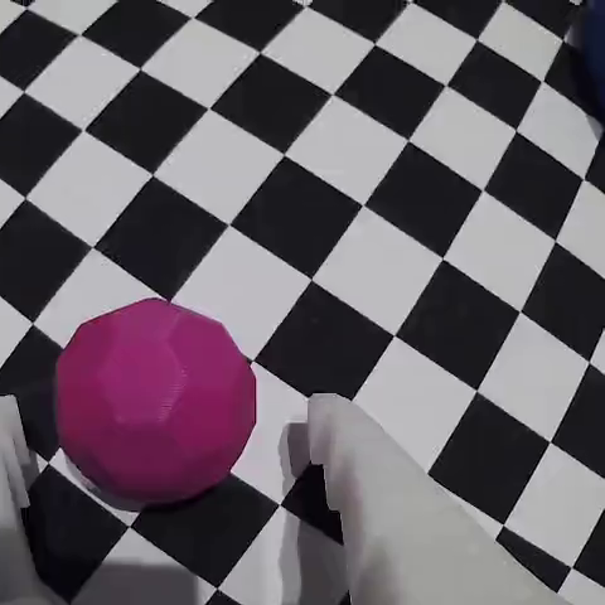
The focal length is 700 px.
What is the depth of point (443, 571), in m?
0.070
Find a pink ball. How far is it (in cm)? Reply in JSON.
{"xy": [155, 406], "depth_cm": 9.8}
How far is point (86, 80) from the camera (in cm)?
15.2
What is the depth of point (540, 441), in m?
0.128
